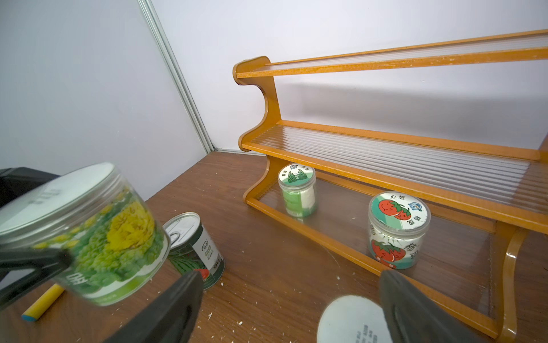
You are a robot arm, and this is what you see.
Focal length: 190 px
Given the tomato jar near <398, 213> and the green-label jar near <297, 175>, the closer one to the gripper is the tomato jar.
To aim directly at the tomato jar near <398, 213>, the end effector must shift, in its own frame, down.
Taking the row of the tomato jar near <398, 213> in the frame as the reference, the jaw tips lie below it.
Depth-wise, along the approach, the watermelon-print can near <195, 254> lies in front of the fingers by 0.168 meters.
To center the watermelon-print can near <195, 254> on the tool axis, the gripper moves 0.148 meters to the left and 0.171 meters down.
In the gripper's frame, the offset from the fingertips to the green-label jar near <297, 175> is 0.032 meters to the right, 0.102 meters down and 0.305 meters forward.
